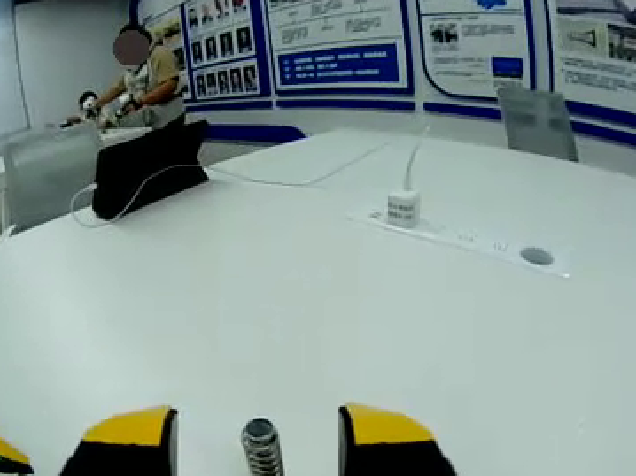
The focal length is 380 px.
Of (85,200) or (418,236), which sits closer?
(418,236)

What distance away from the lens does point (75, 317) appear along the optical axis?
29.3 cm

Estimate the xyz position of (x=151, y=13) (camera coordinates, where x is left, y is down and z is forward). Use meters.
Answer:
(1.846, -2.662, 3.458)

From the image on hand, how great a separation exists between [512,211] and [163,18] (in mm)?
4187

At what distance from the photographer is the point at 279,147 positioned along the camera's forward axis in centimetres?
94.9

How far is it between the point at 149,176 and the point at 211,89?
10.234 feet

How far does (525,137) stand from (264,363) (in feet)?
4.113

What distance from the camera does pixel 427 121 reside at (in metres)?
2.168

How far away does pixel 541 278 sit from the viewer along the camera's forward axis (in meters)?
0.325

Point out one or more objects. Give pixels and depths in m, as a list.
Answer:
- spring [263, 457]: 0.135 m

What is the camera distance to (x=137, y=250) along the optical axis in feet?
1.402

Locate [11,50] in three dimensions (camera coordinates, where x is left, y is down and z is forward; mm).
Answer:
(3428, -2221, 2785)

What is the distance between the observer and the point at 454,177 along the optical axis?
2.096 feet

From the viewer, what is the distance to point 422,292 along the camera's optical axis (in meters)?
0.321

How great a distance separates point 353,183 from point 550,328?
1.410ft

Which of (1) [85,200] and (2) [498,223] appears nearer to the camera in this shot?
(2) [498,223]

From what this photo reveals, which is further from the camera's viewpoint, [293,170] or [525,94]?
[525,94]

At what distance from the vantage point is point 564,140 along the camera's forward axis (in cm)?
118.4
